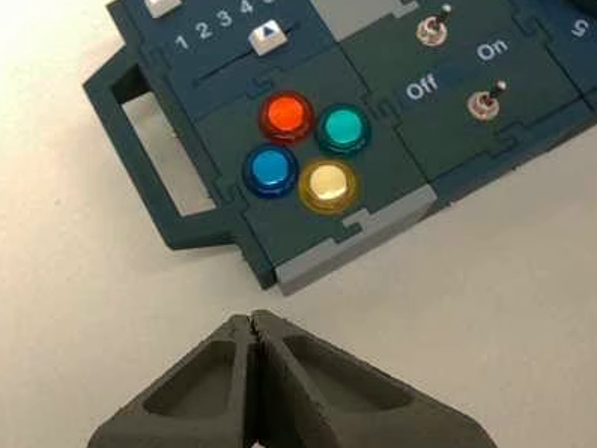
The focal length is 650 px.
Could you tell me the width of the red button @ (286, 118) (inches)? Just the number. 1.2
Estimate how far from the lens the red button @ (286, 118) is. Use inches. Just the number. 14.5
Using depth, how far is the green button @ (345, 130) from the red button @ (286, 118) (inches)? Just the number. 1.3
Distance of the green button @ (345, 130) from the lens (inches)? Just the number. 14.2
